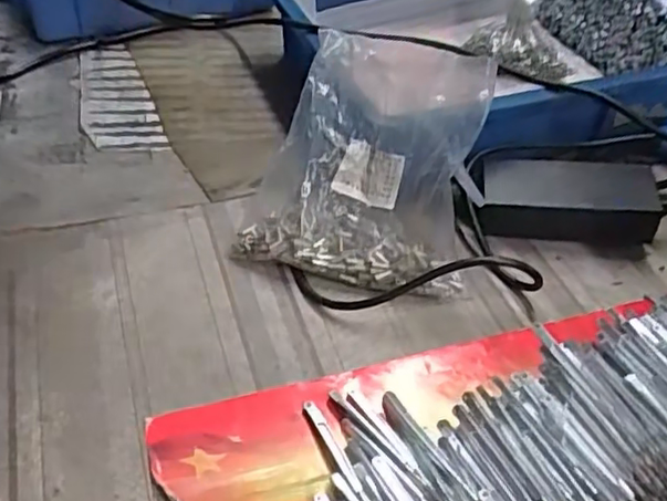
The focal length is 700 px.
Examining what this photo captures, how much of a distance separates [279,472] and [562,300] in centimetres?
23.8

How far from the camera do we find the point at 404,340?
462mm

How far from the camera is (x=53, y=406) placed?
405mm

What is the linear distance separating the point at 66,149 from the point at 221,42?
213 mm

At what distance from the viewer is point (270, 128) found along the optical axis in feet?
2.018

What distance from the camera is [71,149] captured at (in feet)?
1.910

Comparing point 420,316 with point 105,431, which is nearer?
point 105,431

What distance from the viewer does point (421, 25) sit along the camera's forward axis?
75.3 centimetres

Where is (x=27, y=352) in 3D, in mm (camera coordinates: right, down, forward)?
(-189, 63, 433)

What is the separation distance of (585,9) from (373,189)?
1.233ft

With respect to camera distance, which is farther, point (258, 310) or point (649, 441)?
point (258, 310)

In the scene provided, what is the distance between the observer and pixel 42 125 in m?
0.607

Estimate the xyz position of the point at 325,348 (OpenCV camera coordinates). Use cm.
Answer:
(-0.5, 6.4, 45.2)

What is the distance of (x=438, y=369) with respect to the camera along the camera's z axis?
44.3 cm

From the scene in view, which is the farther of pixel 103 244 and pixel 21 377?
pixel 103 244

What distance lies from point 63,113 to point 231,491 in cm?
39.4

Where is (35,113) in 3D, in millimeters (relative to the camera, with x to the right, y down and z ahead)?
(-262, -121, 621)

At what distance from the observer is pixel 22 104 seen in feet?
2.062

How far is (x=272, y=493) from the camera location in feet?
1.232

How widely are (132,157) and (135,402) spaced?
24.2cm

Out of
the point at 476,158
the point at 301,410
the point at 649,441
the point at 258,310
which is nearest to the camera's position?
the point at 649,441

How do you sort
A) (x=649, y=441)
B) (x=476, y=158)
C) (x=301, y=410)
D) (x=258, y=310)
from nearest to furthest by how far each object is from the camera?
1. (x=649, y=441)
2. (x=301, y=410)
3. (x=258, y=310)
4. (x=476, y=158)

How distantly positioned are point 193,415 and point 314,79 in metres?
0.249
